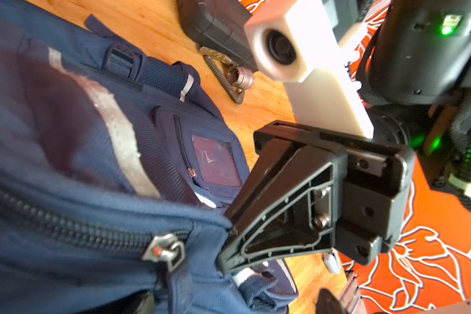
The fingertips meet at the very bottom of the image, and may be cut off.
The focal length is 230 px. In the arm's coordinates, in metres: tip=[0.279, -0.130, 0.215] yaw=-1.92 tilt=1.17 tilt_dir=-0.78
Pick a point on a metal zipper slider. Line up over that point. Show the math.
Metal zipper slider: at (163, 251)
Going straight down, the gripper lands at: (189, 305)
Gap right in the image ≈ -0.027 m
Gap up in the image ≈ 0.017 m
Image right, in the arm's axes = (cos(yaw), sin(yaw)) = (cos(-1.92), sin(-1.92)) = (-0.342, -0.940)
Image up, in the arm's axes = (-sin(yaw), cos(yaw)) = (0.940, -0.342)
Move = gap right × image right + gap up × image up = -0.027 × (-0.342, -0.940) + 0.017 × (0.940, -0.342) = (0.025, 0.020) m
New position = tip + move = (0.279, -0.130) + (0.025, 0.020) = (0.304, -0.110) m
Distance to move = √(0.025² + 0.020²) = 0.032 m
Lined up to begin with (within 0.02 m)? 0.032 ≥ 0.02, so no
